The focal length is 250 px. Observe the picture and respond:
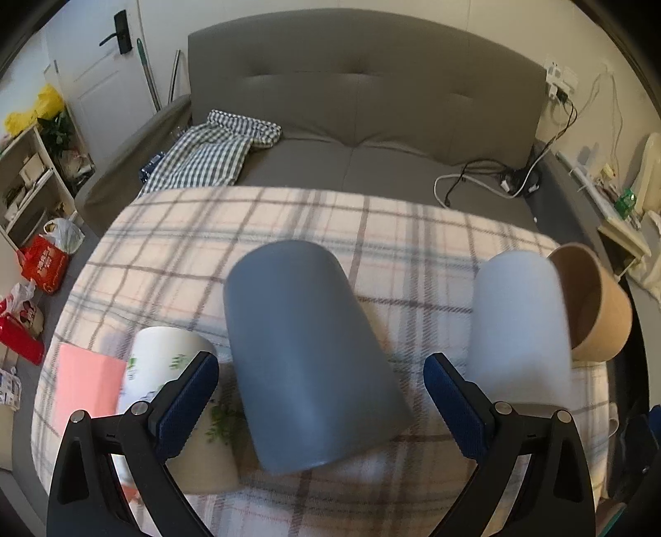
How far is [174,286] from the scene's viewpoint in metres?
0.18

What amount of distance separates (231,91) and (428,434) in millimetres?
923

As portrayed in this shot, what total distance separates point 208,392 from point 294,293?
0.06 m

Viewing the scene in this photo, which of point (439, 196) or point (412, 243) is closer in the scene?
point (412, 243)

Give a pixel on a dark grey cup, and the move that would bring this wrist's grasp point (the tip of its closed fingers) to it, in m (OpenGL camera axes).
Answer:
(306,355), offset (-0.005, 0.008, 0.041)

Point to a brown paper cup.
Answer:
[599, 306]

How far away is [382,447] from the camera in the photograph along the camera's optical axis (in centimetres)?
12.2

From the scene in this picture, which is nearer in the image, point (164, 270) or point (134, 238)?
point (164, 270)

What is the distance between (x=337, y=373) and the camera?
0.283ft

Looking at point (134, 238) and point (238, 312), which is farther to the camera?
point (134, 238)

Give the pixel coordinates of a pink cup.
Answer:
[89, 384]

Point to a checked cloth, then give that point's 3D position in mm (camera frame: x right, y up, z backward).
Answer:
(207,153), at (-301, 343, -562)

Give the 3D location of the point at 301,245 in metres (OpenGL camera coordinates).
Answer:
(-0.009, 0.019, -0.124)

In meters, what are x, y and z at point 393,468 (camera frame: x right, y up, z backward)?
(0.042, -0.108, -0.115)

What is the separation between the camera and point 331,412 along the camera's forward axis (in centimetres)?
7.7

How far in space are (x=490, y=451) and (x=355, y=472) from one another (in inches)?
3.79

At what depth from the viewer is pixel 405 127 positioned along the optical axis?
1.987 ft

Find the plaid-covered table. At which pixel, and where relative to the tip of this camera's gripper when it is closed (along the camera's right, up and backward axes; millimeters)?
[413, 248], offset (78, 64, -71)

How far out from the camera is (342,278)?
12.6cm

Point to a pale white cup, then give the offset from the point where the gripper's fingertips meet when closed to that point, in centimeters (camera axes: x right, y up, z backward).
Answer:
(521, 326), offset (10.1, 1.3, 3.3)

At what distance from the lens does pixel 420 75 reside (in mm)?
478

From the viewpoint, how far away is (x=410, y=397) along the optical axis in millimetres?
138

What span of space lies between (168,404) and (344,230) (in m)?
0.18
